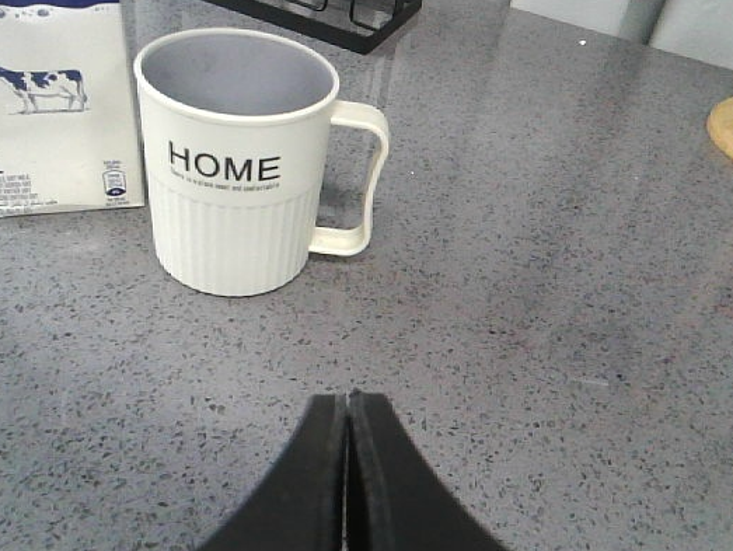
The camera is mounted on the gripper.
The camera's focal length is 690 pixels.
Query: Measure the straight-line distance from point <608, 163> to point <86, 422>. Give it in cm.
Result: approximately 36.7 cm
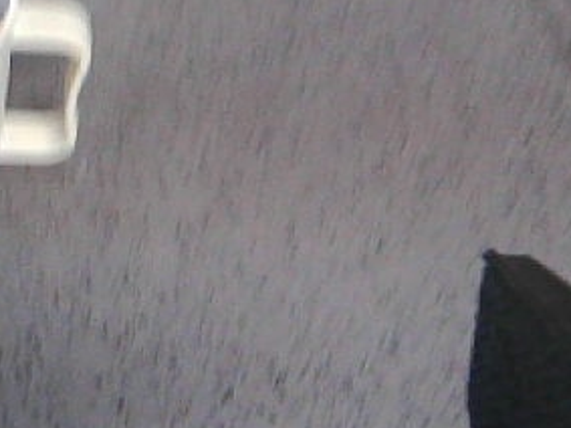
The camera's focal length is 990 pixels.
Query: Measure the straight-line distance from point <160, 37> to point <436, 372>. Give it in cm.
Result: approximately 18.4 cm
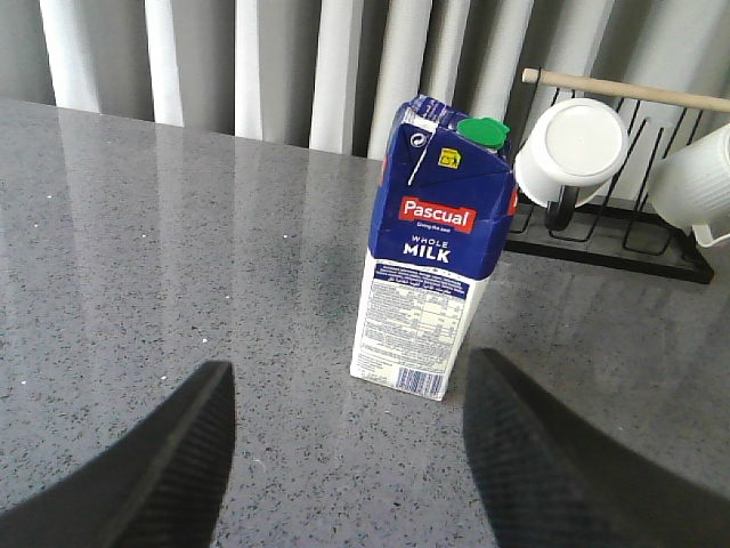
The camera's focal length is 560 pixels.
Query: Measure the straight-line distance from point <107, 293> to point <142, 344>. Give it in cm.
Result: approximately 7.3 cm
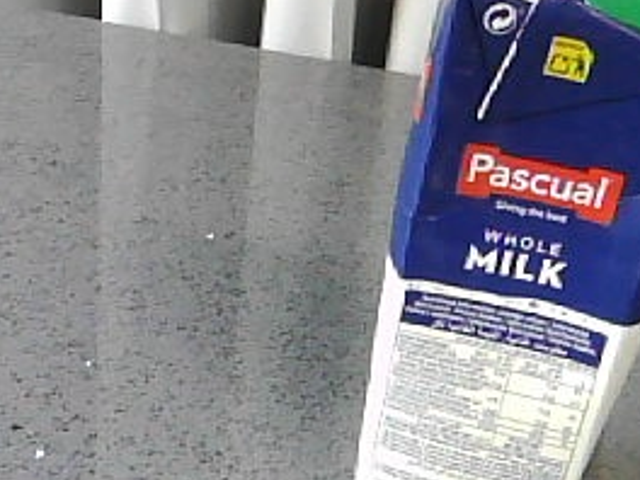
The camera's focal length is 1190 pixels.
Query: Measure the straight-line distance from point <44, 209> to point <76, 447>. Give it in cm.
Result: approximately 17.8 cm
